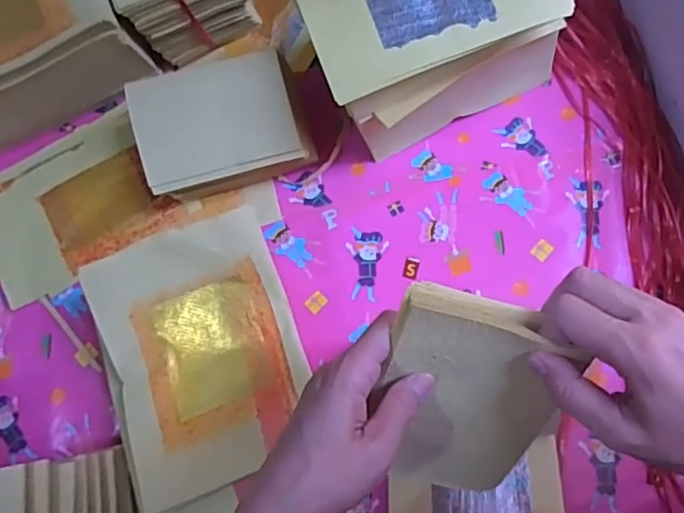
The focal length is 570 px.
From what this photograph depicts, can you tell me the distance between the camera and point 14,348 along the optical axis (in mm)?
678

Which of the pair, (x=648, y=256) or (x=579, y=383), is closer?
(x=579, y=383)

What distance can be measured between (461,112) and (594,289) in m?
0.39

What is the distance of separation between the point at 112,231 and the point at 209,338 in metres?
0.21

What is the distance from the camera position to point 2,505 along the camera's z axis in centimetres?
52.9

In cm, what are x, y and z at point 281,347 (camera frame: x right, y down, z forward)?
(-5.2, 8.1, 54.1)

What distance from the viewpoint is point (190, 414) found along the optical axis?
1.771 ft

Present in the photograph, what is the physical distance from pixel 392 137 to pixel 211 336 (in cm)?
28.6

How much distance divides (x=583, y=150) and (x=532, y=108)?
76 millimetres

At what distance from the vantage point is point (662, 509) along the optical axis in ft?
1.72

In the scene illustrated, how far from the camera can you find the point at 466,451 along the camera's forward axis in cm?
38.2

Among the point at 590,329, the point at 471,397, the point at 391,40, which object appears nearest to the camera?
the point at 590,329

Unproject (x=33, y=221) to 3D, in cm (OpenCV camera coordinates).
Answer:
(-34.0, -4.1, 69.4)

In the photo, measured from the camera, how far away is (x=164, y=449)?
1.755ft

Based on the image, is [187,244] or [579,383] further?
[187,244]

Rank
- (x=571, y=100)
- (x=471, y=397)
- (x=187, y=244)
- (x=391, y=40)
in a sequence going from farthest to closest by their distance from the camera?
(x=571, y=100) → (x=187, y=244) → (x=391, y=40) → (x=471, y=397)

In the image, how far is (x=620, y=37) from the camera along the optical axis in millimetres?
608

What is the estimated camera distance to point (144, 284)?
56.0 cm

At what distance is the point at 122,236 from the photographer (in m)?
0.68

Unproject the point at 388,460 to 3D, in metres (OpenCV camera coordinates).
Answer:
(0.026, 0.108, 0.315)

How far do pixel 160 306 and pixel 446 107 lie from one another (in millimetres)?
357

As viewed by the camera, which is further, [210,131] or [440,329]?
[210,131]

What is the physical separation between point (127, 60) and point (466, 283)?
444 mm
